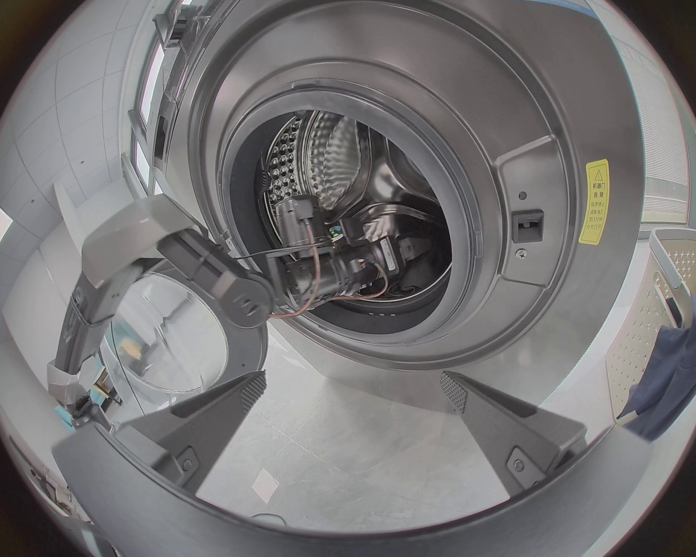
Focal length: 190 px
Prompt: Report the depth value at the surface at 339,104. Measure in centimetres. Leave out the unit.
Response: 9.2

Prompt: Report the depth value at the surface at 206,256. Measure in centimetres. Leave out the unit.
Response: 15.8

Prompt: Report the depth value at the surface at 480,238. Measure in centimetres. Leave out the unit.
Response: 11.1

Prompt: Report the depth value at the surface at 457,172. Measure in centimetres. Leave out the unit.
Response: 9.3

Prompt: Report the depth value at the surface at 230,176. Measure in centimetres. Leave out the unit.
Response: 17.9

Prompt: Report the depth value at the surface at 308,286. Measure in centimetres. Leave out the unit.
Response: 20.2

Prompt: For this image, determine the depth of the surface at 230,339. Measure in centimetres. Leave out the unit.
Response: 32.4

